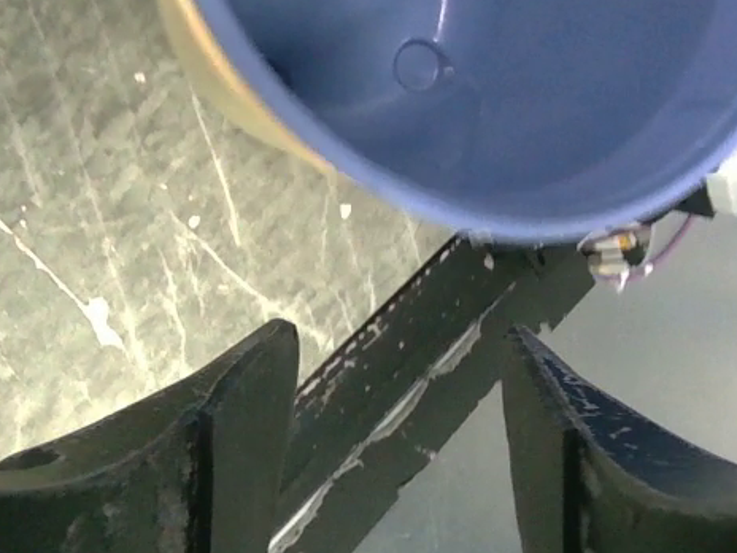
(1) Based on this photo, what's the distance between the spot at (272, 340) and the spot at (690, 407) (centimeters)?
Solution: 65.3 cm.
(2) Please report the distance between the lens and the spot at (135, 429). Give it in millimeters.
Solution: 89 mm.
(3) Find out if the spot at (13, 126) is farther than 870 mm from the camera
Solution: No.
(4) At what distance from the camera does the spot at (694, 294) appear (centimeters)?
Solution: 66.5 cm.
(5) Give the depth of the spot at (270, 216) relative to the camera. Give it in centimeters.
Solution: 47.6 cm.
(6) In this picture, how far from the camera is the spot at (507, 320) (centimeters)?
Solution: 56.1 cm.
